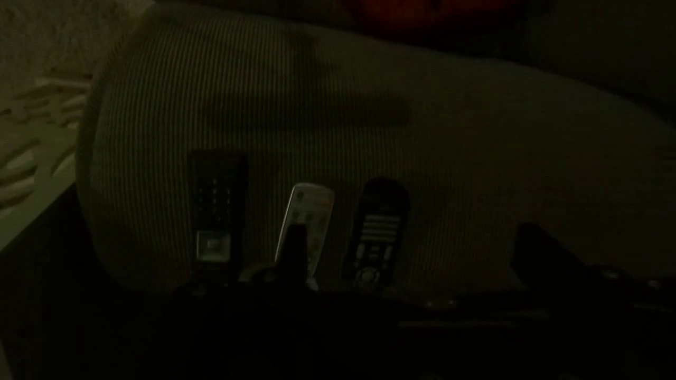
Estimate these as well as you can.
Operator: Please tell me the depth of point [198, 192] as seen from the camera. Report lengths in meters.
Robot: 0.373
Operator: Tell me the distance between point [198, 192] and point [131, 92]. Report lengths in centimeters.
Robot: 13.0
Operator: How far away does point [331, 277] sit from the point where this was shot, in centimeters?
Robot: 44.5
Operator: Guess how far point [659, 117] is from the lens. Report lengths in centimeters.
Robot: 53.0
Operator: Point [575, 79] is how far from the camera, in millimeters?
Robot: 561
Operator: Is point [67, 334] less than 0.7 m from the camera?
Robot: Yes
